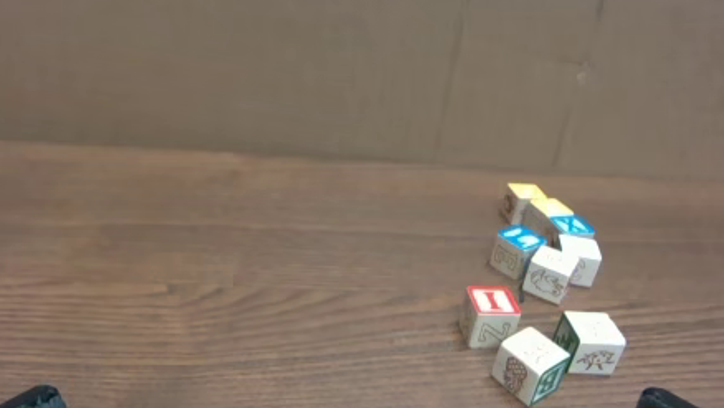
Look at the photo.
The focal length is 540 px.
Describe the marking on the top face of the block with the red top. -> It has a red border around a white area with a red letter that looks like an I.
Depth reading at the red-and-white block at (491,316), in cm? A rough figure will do. -> 35 cm
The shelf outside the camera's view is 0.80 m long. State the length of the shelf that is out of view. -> The shelf is 0.80 m long.
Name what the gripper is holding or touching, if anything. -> Nothing
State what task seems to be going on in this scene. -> The gripper seems to be about to pick up or arrange the small blocks on the wooden surface.
